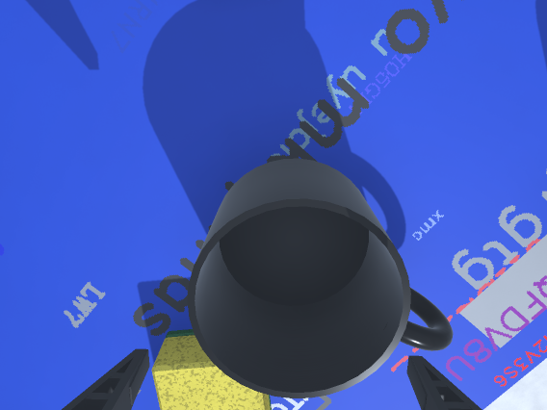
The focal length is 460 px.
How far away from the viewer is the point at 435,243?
259mm

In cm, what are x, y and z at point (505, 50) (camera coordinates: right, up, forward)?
(11.6, 7.7, 22.9)

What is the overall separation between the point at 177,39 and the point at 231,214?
10.3 cm

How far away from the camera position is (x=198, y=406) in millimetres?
249

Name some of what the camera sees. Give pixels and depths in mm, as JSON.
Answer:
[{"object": "sponge", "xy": [205, 396], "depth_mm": 247}, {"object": "mug", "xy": [303, 285], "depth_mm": 263}]

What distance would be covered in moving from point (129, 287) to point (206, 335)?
0.315 feet

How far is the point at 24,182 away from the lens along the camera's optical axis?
0.252 meters

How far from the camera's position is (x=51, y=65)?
23.4 cm

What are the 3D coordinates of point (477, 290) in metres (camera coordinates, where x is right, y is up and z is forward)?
(0.119, -0.050, 0.267)

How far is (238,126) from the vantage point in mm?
242

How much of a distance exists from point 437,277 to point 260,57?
0.158 meters

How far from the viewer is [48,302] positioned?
0.274 m

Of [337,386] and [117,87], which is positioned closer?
[337,386]

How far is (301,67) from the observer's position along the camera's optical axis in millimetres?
233

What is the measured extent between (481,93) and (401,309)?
0.124 metres

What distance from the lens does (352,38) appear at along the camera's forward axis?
228 millimetres
